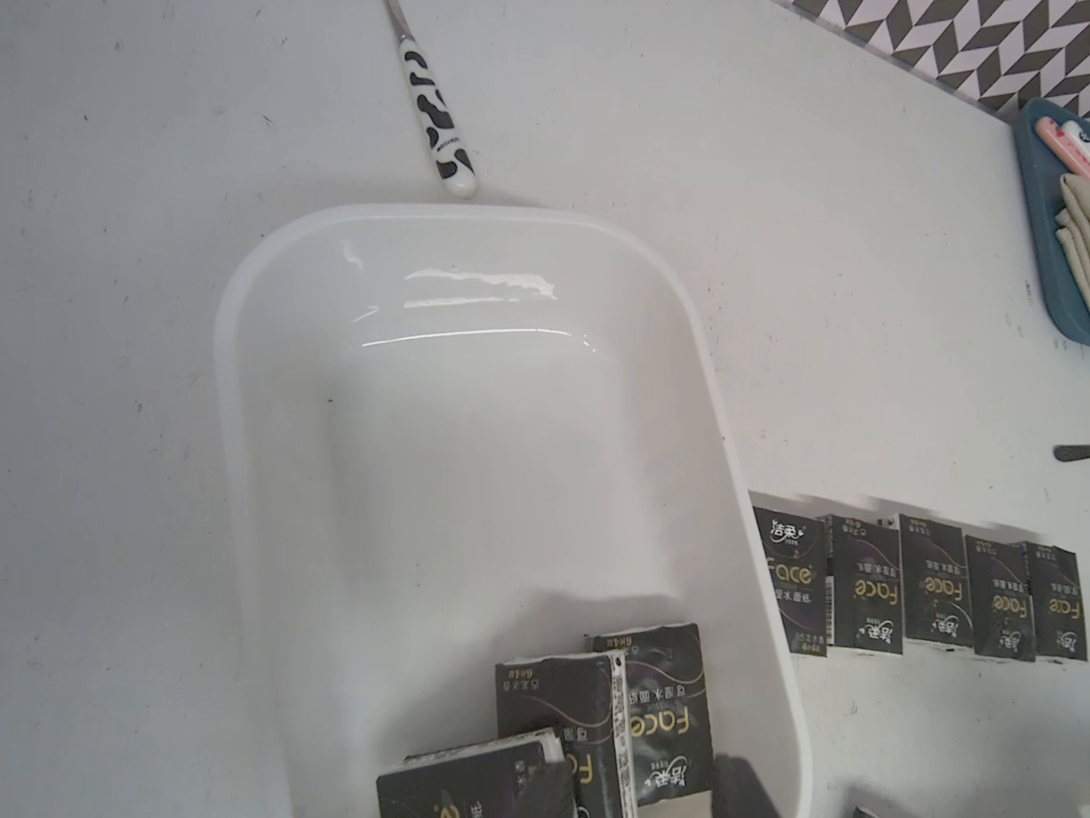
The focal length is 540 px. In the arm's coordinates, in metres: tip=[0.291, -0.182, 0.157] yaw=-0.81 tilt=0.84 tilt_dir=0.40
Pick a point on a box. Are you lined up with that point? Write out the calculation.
Box: at (664, 663)
Going straight down, the gripper lands at: (472, 688)
Offset right in the image ≈ 0.073 m
Offset up in the image ≈ 0.008 m
Image right, in the arm's axes = (cos(yaw), sin(yaw)) = (cos(-0.81), sin(-0.81)) = (0.689, -0.724)
Image up, in the arm's axes = (-sin(yaw), cos(yaw)) = (0.724, 0.689)
Move = offset right · image right + offset up · image up = 0.073 · (0.689, -0.724) + 0.008 · (0.724, 0.689) = (0.056, -0.047) m
New position = tip + move = (0.291, -0.182) + (0.056, -0.047) = (0.347, -0.229) m
Distance to move = √(0.056² + (-0.047)²) = 0.073 m
Lined up (within 0.02 m)? 0.073 ≥ 0.02, so no
